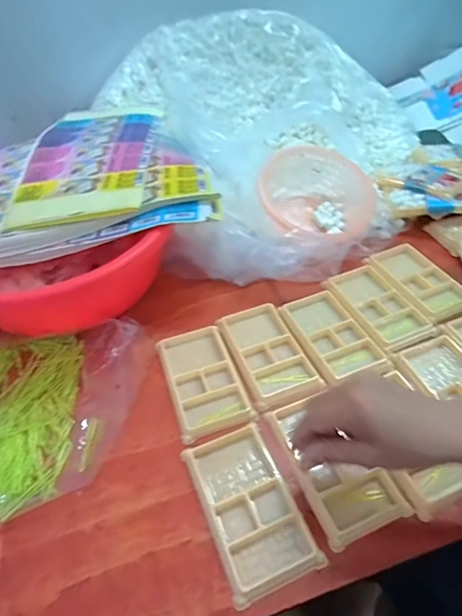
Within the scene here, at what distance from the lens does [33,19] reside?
28.87 inches

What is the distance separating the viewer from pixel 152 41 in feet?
2.43

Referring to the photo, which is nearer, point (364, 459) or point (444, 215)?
point (364, 459)

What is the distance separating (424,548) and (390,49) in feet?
3.73

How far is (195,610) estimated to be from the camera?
1.057 ft

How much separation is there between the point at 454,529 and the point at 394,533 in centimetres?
5.2

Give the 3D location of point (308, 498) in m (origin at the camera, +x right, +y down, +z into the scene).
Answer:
(0.070, 0.172, 0.373)

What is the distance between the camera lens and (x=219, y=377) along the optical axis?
46.7 centimetres

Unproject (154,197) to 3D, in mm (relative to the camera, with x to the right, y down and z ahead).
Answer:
(-89, -129, 482)

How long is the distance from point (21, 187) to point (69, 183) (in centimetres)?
6.4

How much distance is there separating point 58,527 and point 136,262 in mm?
275

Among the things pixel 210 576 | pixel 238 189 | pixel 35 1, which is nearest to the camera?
pixel 210 576

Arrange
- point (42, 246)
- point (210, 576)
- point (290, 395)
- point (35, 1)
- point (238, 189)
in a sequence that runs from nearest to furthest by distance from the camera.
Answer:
point (210, 576) < point (290, 395) < point (42, 246) < point (238, 189) < point (35, 1)

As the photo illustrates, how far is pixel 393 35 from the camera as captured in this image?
102.0cm

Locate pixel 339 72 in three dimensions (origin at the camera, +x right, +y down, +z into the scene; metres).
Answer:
(0.205, -0.445, 0.781)

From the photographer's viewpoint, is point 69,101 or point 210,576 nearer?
point 210,576

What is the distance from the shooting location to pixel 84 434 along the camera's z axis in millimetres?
426

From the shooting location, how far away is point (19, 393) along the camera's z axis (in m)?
0.46

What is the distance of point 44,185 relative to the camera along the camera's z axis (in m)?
0.53

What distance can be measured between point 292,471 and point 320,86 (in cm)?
69.2

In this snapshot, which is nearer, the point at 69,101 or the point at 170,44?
the point at 170,44

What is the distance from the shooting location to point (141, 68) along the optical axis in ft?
2.41

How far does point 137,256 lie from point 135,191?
8.8 cm
